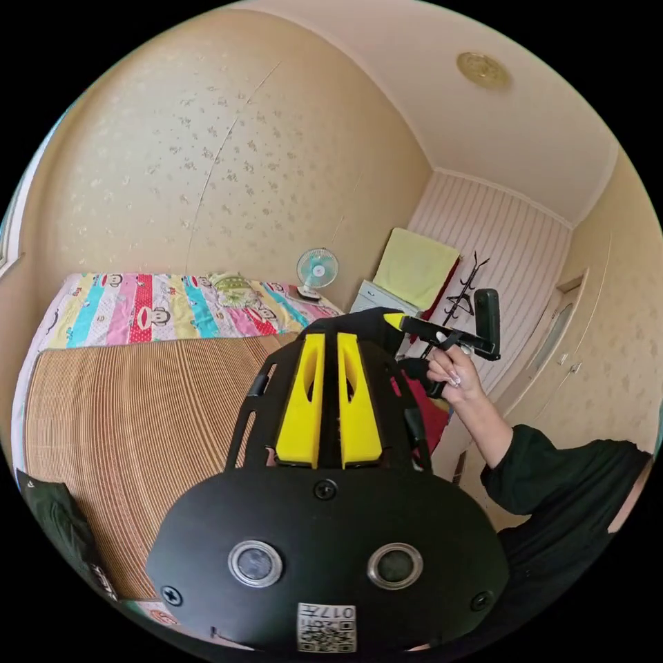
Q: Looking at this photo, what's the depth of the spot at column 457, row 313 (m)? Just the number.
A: 2.094
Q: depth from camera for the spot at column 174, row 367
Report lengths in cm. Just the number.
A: 53.8
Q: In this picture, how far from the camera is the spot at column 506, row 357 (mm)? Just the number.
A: 1800
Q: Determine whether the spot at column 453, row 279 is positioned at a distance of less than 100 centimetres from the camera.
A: No.
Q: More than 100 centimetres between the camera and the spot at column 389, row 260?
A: Yes.
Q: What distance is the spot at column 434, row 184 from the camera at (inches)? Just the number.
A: 82.8
